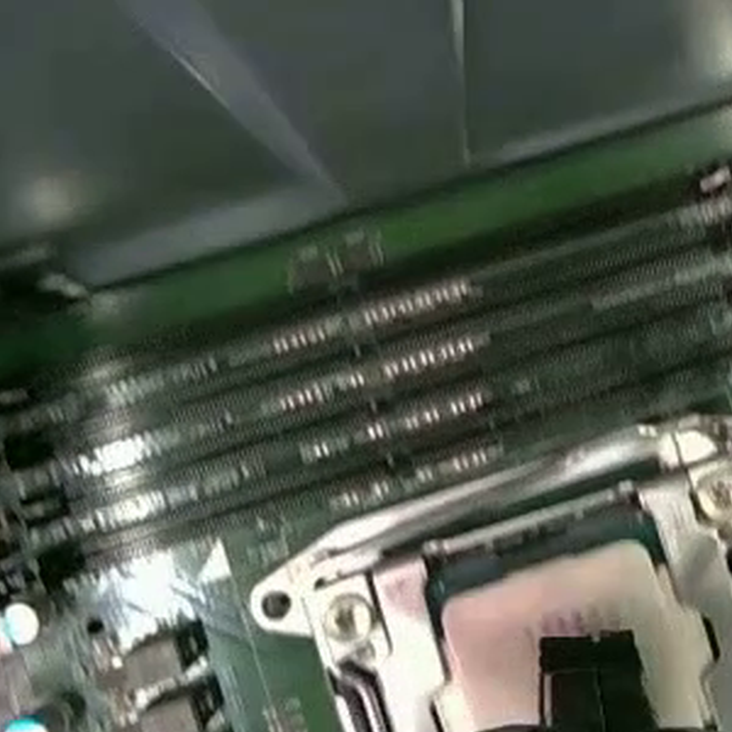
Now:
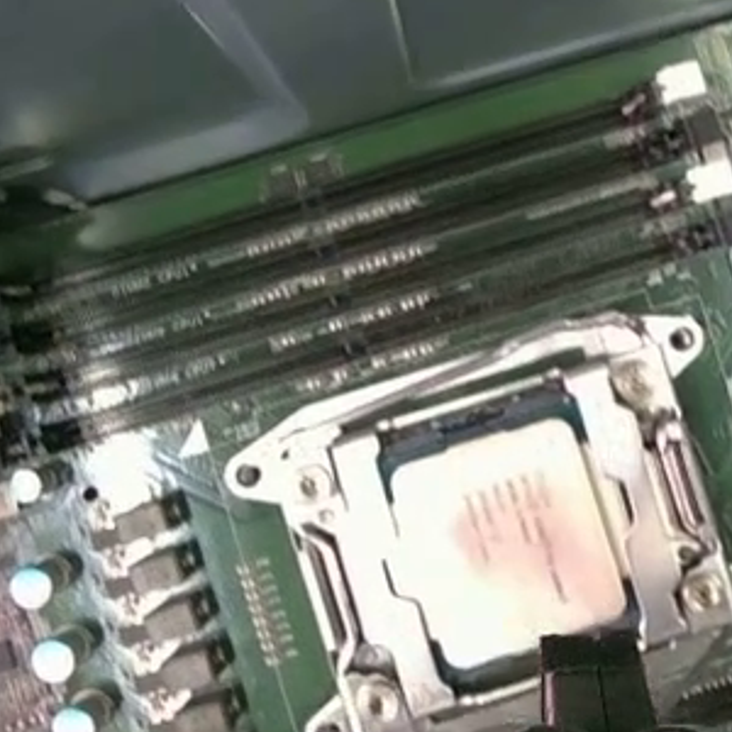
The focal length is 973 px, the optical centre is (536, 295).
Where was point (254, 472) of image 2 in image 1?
[283, 601]
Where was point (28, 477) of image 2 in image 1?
[22, 611]
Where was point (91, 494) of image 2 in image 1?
[96, 626]
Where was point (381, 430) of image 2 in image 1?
[428, 553]
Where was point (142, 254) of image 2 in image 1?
[155, 352]
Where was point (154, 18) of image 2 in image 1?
[178, 116]
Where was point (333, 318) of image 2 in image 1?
[372, 423]
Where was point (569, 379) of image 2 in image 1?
[644, 493]
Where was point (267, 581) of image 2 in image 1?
[297, 726]
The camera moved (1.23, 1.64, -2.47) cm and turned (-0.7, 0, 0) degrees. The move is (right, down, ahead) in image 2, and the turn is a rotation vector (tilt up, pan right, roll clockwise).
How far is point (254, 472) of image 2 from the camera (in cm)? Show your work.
Same point in image 1: (283, 601)
Lens distortion: small
Corrected for the turn = (283, 601) rotated by (0.7, 0, 0) degrees = (284, 588)
Parallax in y = 588 − 472 = 116 px
Pixels from centre = 588 − 295 = 293 px
Depth = (focal length × move down − pixels from centre × move ahead) ÷ parallax = (973 × 1.64 − 293 × (-2.47)) ÷ 116 = (1595.72 − (-723.71)) ÷ 116 = 2319.43 ÷ 116 = 20.0 cm
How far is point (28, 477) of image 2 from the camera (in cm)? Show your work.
Same point in image 1: (22, 611)
Lens distortion: small
Corrected for the turn = (22, 611) rotated by (0.7, 0, 0) degrees = (24, 598)
Parallax in y = 598 − 477 = 121 px
Pixels from centre = 598 − 295 = 303 px
Depth = (focal length × move down − pixels from centre × move ahead) ÷ parallax = (973 × 1.64 − 303 × (-2.47)) ÷ 121 = (1595.72 − (-748.41)) ÷ 121 = 2344.13 ÷ 121 = 19.4 cm
